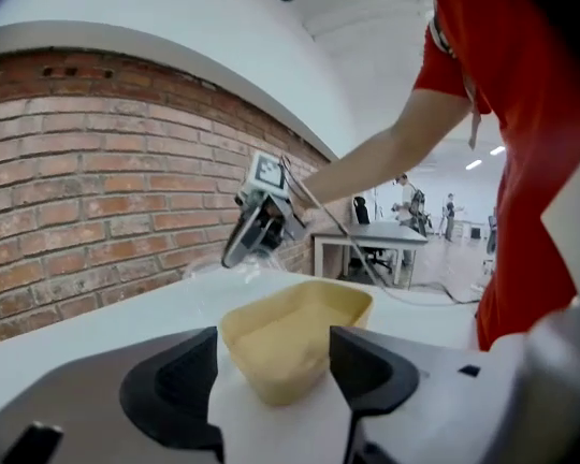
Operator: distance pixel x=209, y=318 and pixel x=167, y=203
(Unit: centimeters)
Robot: 39.0 centimeters
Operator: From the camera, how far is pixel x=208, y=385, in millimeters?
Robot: 58 millimeters
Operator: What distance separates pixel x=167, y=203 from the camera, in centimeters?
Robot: 41.9 centimeters
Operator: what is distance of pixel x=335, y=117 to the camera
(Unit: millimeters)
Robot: 1547 millimeters
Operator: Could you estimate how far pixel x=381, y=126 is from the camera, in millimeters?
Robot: 2514 millimeters
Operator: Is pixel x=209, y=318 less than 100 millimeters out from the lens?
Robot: no
